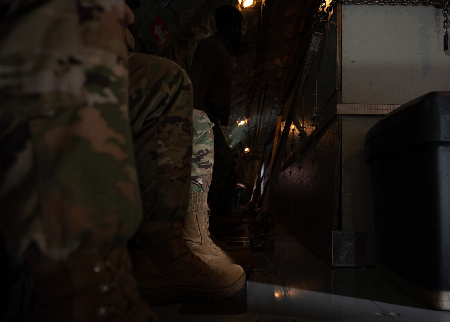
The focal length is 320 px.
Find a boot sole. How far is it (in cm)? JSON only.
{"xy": [189, 293], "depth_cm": 90.7}
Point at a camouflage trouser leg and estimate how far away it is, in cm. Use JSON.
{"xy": [161, 135], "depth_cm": 80.4}
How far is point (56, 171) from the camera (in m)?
0.450
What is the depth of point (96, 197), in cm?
46.4
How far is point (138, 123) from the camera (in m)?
0.784
